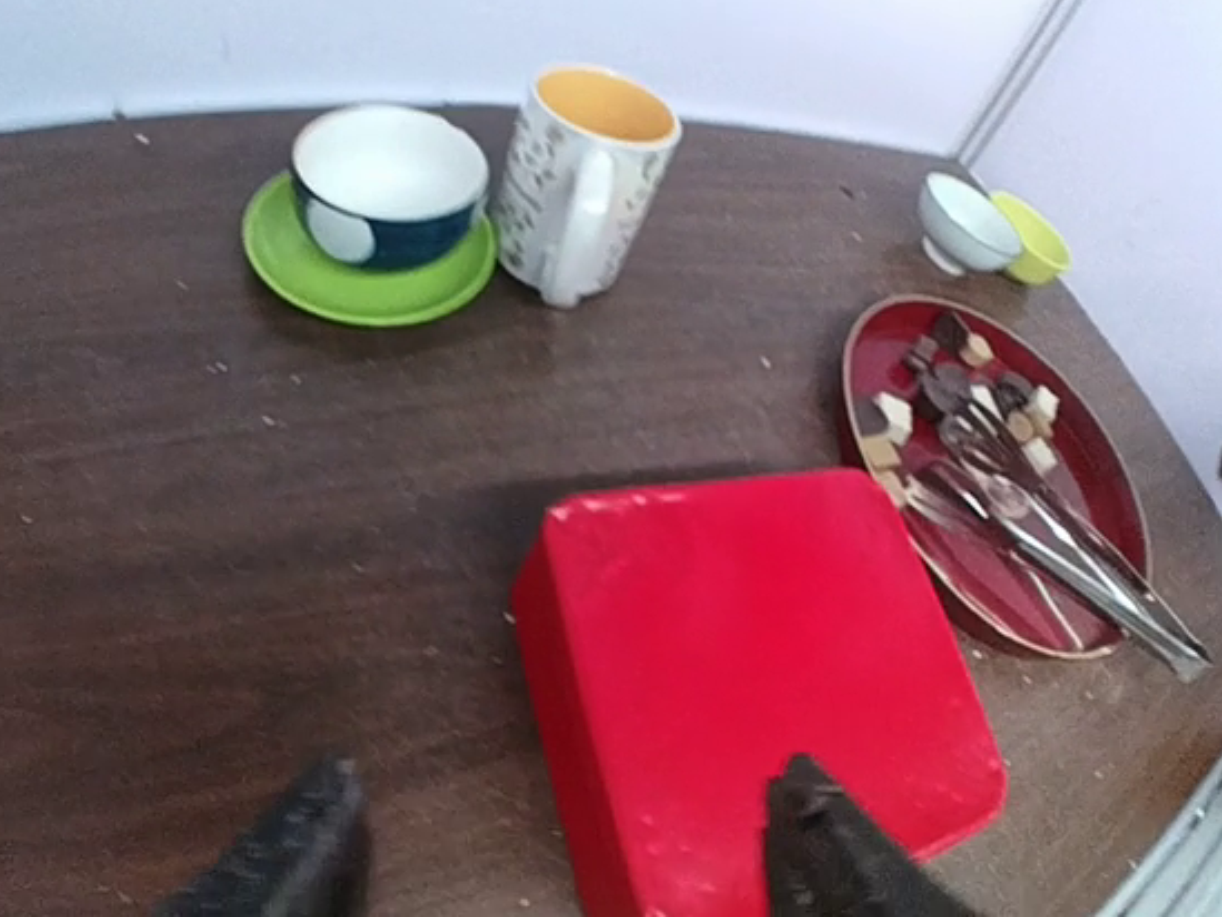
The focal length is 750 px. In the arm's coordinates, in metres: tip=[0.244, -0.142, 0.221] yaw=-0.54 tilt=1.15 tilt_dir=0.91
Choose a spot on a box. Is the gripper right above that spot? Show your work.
Box: at (762, 695)
Where the gripper would land: (424, 882)
Error right in the picture ≈ 0.115 m
Error up in the picture ≈ 0.068 m
Picture right, in the arm's axes = (cos(yaw), sin(yaw)) = (cos(-0.54), sin(-0.54)) = (0.858, -0.514)
Picture up, in the arm's axes = (-sin(yaw), cos(yaw)) = (0.514, 0.858)
Move = error right · picture right + error up · picture up = 0.115 · (0.858, -0.514) + 0.068 · (0.514, 0.858) = (0.134, -0.001) m
Goal = tip + move = (0.244, -0.142) + (0.134, -0.001) = (0.378, -0.143) m
Length of the move = √(0.134² + (-0.001)²) = 0.134 m
Lined up (within 0.02 m)? 0.134 ≥ 0.02, so no
